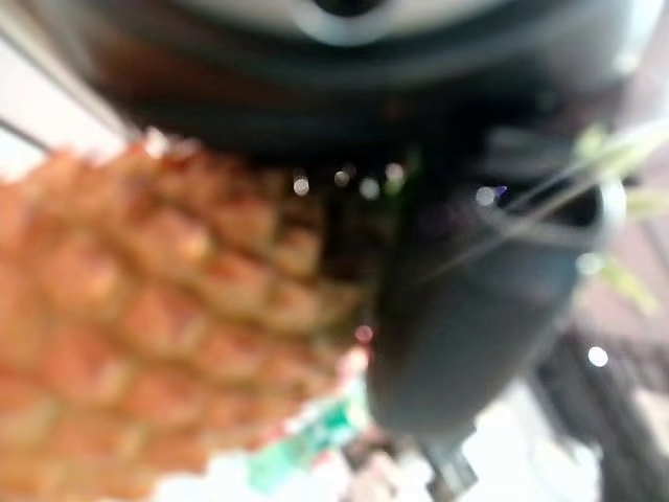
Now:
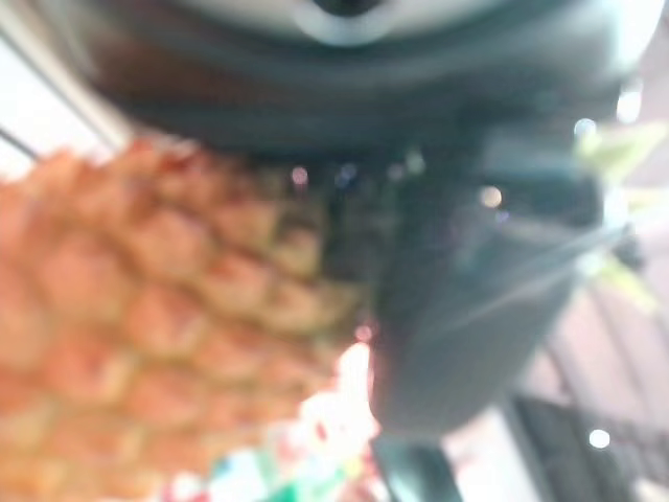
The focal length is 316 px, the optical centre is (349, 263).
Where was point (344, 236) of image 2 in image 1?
moved
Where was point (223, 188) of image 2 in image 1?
moved
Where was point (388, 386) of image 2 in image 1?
on the gripper
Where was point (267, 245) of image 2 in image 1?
moved
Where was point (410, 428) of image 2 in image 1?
on the gripper
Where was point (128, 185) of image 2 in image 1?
on the gripper
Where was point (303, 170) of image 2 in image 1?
moved
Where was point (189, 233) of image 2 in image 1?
moved
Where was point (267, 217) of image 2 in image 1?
moved
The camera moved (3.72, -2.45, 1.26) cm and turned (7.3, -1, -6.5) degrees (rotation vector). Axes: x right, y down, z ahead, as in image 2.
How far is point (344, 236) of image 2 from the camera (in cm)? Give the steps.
Match in image 1: it moved, so can't triangulate
Depth by eye: about 6.5 cm
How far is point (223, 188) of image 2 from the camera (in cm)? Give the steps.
Match in image 1: it moved, so can't triangulate
Depth by eye: about 6.1 cm
